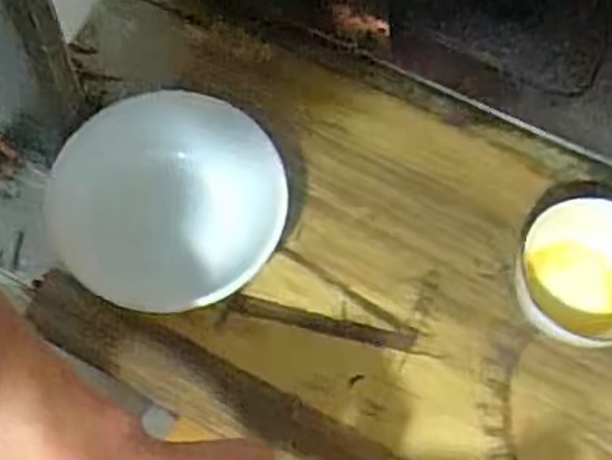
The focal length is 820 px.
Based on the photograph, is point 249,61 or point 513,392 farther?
point 249,61

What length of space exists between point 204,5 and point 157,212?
196mm

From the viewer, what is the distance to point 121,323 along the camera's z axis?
59.3cm

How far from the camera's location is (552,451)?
58.2 cm

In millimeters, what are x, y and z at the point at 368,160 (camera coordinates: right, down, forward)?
(50, -56, 666)

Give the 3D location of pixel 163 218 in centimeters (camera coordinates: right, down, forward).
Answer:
(-11.1, -0.9, 63.5)

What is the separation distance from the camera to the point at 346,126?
0.671 m

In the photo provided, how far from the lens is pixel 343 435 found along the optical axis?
57.9 cm

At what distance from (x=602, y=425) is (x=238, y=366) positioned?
259mm

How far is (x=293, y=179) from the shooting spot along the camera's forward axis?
0.650 meters

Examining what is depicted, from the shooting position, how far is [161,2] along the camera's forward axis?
0.715 meters

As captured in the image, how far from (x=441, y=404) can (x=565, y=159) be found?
21.6cm

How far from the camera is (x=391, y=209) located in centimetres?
65.2

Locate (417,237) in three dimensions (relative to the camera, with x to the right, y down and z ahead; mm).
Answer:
(86, 6, 642)

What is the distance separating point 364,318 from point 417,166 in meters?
0.135

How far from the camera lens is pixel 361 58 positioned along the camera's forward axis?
681 millimetres

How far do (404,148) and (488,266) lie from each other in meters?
0.118

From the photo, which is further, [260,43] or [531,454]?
[260,43]

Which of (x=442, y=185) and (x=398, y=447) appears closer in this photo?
(x=398, y=447)

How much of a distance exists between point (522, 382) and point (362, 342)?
0.116 meters

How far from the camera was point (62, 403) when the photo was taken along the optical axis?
377 millimetres
